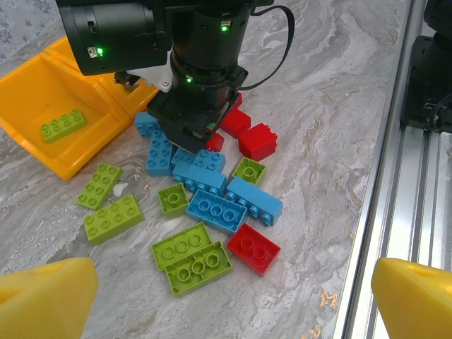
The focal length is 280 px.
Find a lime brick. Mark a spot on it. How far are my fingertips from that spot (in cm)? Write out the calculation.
Where the fingertips would meet: pixel (233, 274), depth ≈ 9.3 cm
Lime brick: pixel (63, 125), depth ≈ 41.9 cm
Ahead = object depth - fingertip depth = 41.9 - 9.3 = 32.6 cm
Right of the fingertips ≈ -25.4 cm
Down from the fingertips ≈ -10.3 cm
Total distance = sqrt(ahead^2 + right^2 + down^2) = sqrt(32.6^2 + (-25.4)^2 + (-10.3)^2) = 42.6 cm
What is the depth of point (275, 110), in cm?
41.3
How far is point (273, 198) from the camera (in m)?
0.30
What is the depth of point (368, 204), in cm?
32.6
